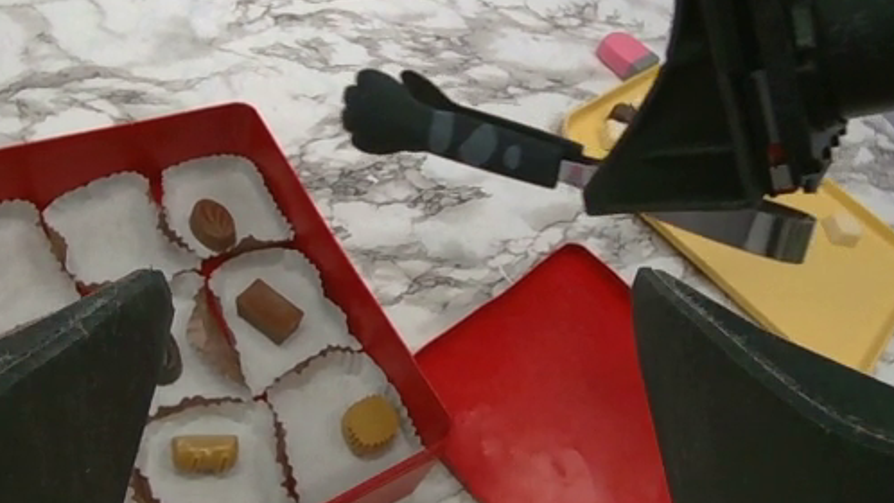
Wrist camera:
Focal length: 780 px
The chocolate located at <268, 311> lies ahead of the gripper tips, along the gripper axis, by 6 in.
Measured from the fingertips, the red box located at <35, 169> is 14 in away.
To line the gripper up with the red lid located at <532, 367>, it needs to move 3 in right.
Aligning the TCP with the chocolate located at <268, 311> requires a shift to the left.
